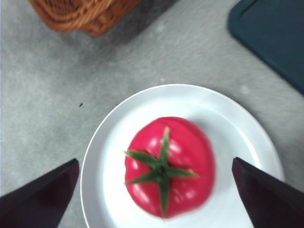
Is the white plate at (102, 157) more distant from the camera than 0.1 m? Yes.
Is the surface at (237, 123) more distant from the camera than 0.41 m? No.
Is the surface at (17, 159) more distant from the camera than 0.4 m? No.
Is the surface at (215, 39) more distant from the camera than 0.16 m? Yes.
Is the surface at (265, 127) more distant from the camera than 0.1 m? Yes.
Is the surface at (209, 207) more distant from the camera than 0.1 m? Yes.
